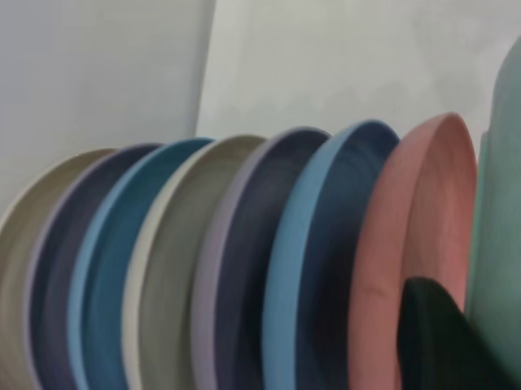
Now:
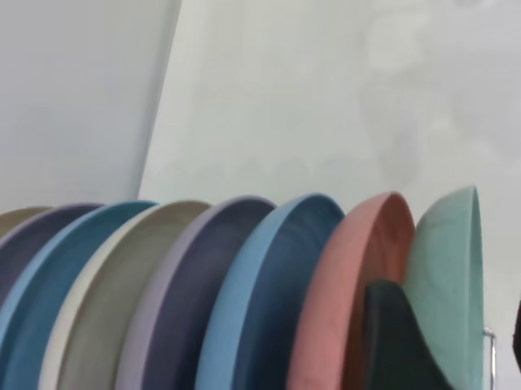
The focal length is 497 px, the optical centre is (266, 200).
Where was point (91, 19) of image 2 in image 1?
out of view
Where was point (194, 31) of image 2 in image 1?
out of view
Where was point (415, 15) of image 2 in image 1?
out of view
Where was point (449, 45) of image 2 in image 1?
out of view
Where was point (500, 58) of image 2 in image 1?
out of view
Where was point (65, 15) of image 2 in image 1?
out of view
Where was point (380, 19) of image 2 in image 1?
out of view
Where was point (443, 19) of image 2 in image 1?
out of view
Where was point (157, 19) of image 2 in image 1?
out of view
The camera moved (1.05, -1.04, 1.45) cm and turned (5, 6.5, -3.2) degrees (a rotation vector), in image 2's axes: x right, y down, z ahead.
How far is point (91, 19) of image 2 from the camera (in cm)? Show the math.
Same point in image 1: out of view, so can't triangulate
Estimated depth ≈ 49.6 cm
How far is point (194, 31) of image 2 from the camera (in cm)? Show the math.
Same point in image 1: out of view, so can't triangulate
Estimated depth ≈ 50.5 cm
